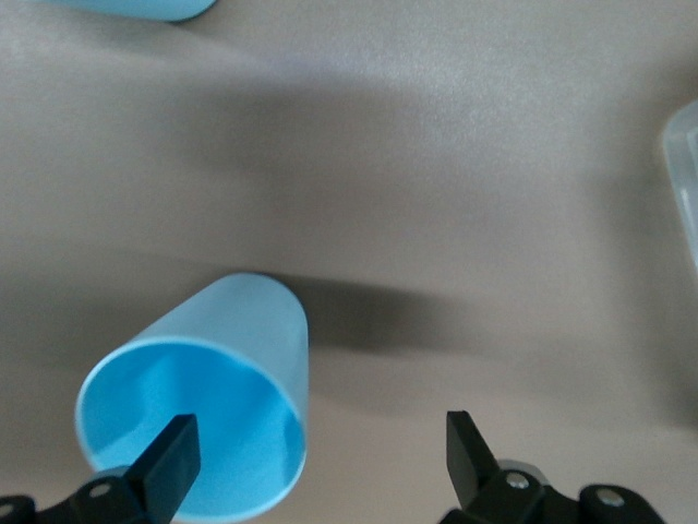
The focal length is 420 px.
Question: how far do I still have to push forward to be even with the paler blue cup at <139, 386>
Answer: 0.3 in.

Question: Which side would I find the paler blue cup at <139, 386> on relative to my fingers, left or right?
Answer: Left.

